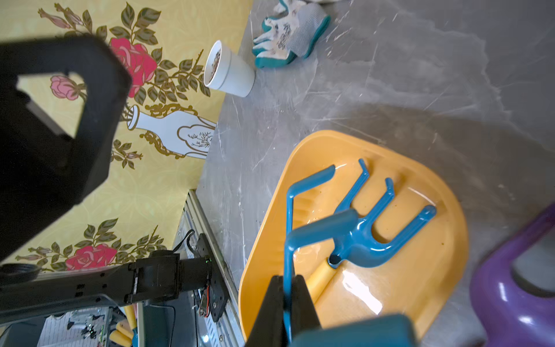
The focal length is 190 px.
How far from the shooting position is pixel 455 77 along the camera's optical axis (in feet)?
0.574

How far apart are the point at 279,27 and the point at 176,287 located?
51.8cm

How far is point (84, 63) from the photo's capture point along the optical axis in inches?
2.53

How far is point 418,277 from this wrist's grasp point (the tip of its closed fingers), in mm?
144

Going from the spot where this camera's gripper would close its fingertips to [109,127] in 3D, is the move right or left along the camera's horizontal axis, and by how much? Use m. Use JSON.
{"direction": "left", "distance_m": 0.069}

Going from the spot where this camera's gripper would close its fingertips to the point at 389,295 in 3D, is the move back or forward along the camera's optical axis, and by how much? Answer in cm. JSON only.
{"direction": "forward", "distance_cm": 8.9}

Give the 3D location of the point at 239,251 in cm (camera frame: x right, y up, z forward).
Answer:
(-8.7, -14.4, 39.0)

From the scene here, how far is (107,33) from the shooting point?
0.435 m

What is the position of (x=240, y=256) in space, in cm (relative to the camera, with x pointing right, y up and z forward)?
(-8.3, -14.9, 38.3)

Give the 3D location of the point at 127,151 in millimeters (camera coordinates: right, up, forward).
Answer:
(-426, 59, 533)

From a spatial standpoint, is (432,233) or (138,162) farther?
(138,162)

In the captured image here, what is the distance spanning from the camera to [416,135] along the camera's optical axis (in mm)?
190

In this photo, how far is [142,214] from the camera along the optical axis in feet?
2.023

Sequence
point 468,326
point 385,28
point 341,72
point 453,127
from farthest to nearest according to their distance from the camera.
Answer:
point 341,72 > point 385,28 > point 453,127 > point 468,326

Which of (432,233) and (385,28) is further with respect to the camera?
(385,28)

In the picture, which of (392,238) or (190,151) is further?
(190,151)

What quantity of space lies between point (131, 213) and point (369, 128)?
696mm

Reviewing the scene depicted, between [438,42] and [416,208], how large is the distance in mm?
151

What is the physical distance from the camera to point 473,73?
0.165 meters

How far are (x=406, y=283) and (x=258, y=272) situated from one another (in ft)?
0.544

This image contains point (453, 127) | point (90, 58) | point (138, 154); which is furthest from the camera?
point (138, 154)

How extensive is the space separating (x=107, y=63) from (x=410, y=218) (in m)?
0.224

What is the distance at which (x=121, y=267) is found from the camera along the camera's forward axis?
1.134 feet

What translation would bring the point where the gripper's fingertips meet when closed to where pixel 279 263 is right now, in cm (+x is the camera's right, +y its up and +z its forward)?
(-0.6, -6.3, 17.2)

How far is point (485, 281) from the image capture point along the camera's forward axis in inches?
5.52

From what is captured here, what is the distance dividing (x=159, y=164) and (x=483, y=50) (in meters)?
0.693

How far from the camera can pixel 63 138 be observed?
0.297 feet
